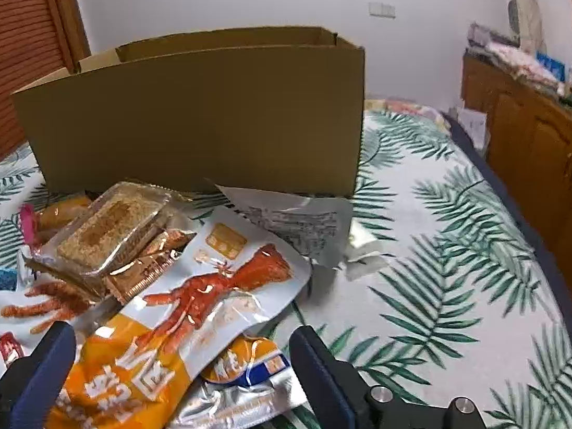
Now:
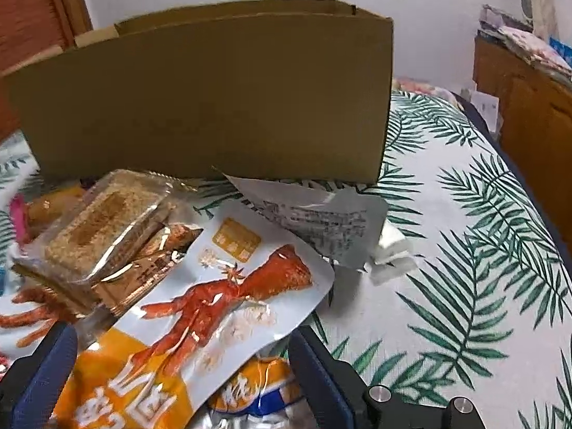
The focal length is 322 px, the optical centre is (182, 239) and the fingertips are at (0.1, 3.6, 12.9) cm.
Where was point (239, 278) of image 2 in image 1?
[228, 273]
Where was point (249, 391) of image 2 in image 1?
[238, 364]
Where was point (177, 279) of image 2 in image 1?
[174, 273]
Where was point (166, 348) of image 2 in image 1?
[166, 330]
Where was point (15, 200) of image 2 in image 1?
[25, 208]
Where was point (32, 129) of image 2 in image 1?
[40, 144]
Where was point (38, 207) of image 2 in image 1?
[49, 214]
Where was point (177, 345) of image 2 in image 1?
[176, 326]
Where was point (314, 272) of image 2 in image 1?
[292, 266]
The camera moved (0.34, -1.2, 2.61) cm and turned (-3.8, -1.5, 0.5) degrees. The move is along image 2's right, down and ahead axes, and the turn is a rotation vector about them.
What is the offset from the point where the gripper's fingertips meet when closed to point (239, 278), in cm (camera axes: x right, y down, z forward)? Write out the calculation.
Match in image 1: (228, 273)
Lens distortion: small
Corrected for the turn = (228, 273) rotated by (3.8, 1.5, -0.5) degrees = (237, 251)
Disparity in y = 251 - 278 = -27 px
Pixels from centre = 251 - 239 = 12 px
Depth = (focal length * move down - pixels from centre * move ahead) / disparity = (322 * (-1.2) - 12 * 2.61) / (-27) = (-386.4 - 31.32) / (-27) = -417.72 / (-27) = 15.5 cm
Right of the camera = (x - centre x) * depth / focal length = (239 - 182) * 15.5 / 322 = 2.7 cm
Down from the camera = (y - centre y) * depth / focal length = (278 - 239) * 15.5 / 322 = 1.9 cm
From the fingertips = (right, down, depth) - fingertips = (2.7, 1.9, 15.5) - (0.1, 3.6, 12.9) = (2.6, -1.7, 2.6) cm
Between the fingers? no
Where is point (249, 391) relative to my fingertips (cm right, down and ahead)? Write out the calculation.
Match in image 1: (238, 364)
Lens distortion: too large to triangulate
Depth ≈ 11.6 cm
Right of the camera ≈ 2.7 cm
Down from the camera ≈ 6.1 cm
From the fingertips = (right, down, depth) - fingertips = (2.7, 6.1, 11.6) - (0.1, 3.6, 12.9) = (2.6, 2.5, -1.3) cm
Between the fingers? no
